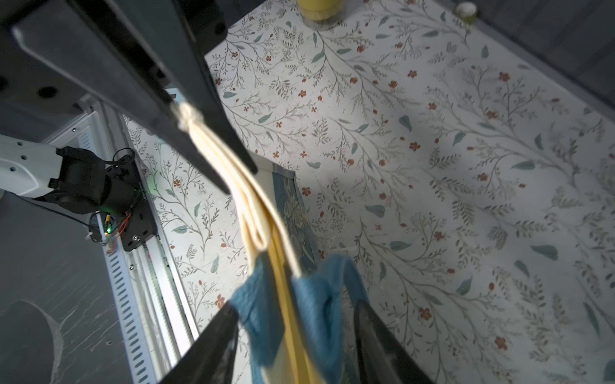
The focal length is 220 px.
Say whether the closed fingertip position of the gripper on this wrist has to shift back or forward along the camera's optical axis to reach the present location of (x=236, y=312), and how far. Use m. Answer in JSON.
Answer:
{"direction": "back", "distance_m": 0.019}

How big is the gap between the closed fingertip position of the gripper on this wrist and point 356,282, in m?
0.046

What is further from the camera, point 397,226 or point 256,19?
point 256,19

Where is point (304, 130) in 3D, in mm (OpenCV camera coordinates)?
(12, -107, 421)

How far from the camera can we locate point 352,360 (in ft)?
0.955

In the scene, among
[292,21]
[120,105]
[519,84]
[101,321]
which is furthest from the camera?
[292,21]

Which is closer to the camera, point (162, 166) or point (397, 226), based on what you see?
point (397, 226)

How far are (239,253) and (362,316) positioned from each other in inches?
12.85

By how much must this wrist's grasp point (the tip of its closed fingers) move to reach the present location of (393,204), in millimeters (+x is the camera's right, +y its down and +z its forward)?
(156, -27, 257)

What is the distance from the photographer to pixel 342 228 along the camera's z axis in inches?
14.08

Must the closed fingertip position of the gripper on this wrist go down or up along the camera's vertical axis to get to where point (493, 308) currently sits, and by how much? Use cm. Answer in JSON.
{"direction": "down", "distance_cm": 10.1}

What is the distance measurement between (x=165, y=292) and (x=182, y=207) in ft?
0.473

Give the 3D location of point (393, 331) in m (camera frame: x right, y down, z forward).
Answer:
(0.135, 0.189, 0.306)

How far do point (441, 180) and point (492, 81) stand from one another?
19.5 cm

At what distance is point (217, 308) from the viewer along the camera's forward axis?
0.361 meters

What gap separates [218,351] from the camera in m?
0.062

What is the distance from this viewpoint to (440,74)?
396mm

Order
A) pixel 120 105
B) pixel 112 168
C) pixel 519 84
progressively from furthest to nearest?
pixel 112 168 → pixel 519 84 → pixel 120 105

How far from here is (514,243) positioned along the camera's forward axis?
1.005 feet

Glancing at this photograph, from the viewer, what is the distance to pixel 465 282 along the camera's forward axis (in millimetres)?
305

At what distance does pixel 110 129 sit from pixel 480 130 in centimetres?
78.4

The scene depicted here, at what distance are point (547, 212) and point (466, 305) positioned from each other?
173 millimetres

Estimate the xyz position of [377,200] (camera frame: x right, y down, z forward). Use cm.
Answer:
(13.3, 1.9, 35.9)

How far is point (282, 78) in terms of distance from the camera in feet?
1.526

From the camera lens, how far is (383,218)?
13.75 inches

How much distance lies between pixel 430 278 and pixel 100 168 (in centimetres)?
55.1

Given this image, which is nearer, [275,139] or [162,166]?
[275,139]
